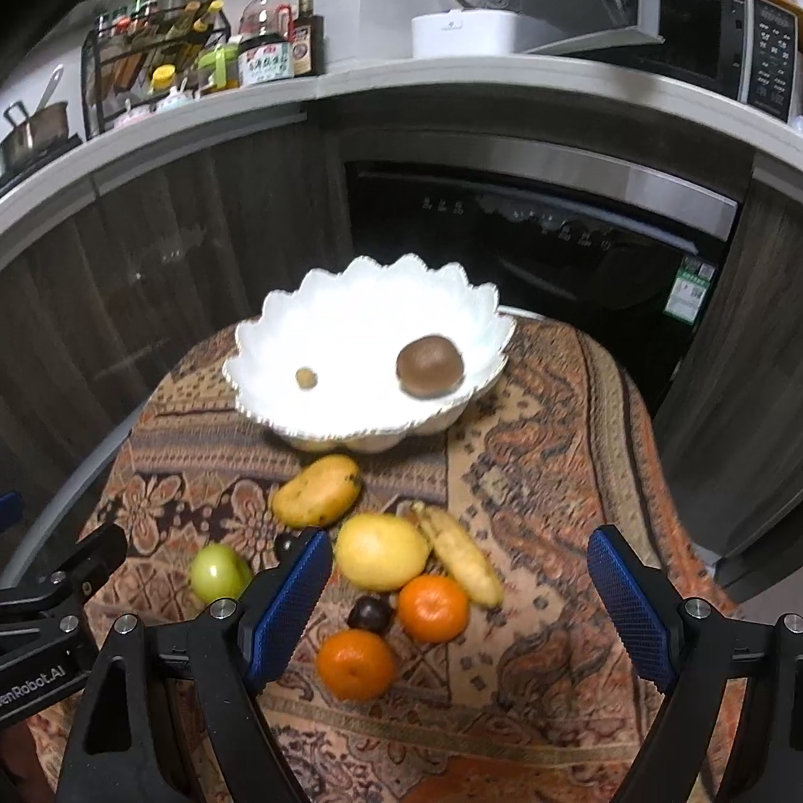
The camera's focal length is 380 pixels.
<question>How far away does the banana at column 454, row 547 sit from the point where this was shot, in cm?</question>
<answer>25.2 centimeters.</answer>
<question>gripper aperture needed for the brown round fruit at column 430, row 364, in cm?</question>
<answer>6.1 centimeters.</answer>
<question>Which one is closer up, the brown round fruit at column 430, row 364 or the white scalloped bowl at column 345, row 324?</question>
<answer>The brown round fruit.</answer>
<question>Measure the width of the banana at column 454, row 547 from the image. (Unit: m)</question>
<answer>0.026 meters.</answer>
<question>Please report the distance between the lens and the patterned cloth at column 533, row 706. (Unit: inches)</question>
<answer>7.7 inches.</answer>
